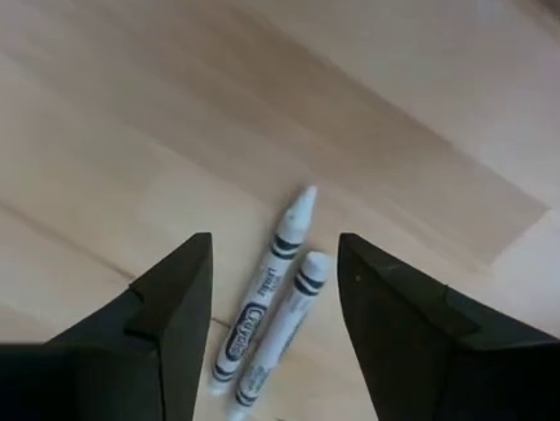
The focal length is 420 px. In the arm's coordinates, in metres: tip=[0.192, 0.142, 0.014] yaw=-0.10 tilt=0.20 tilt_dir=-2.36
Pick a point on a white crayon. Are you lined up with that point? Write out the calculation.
White crayon: at (293, 227)
Spot straight below the gripper: (287, 213)
Offset right in the image: about 0.002 m
Offset up in the image: about -0.004 m
Image right, in the arm's axes = (cos(yaw), sin(yaw)) = (cos(-0.10), sin(-0.10)) = (0.995, -0.100)
Image up, in the arm's axes = (-sin(yaw), cos(yaw)) = (0.100, 0.995)
Move = offset right * image right + offset up * image up = 0.002 * (0.995, -0.100) + (-0.004) * (0.100, 0.995) = (0.002, -0.004) m
Goal = tip + move = (0.192, 0.142) + (0.002, -0.004) = (0.194, 0.138) m
Distance to move = sqrt(0.002^2 + (-0.004)^2) = 0.004 m
Lined up (within 0.02 m)? 0.004 < 0.02, so yes
